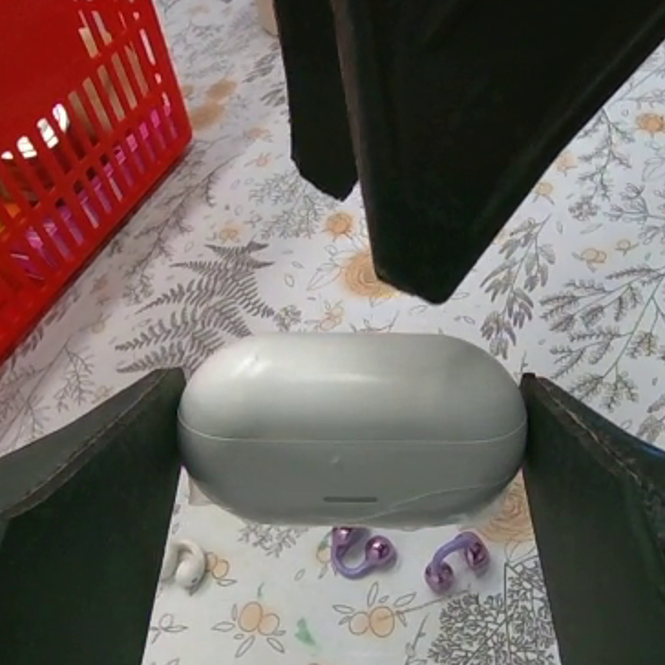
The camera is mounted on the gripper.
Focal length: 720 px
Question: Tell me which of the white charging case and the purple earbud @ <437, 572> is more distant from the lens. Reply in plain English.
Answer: Between the white charging case and the purple earbud @ <437, 572>, the one lying at greater depth is the purple earbud.

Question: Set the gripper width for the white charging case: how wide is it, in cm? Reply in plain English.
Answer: The width of the white charging case is 3.5 centimeters.

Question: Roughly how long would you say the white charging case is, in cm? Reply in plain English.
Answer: Physically, the white charging case is about 6.3 centimeters in length.

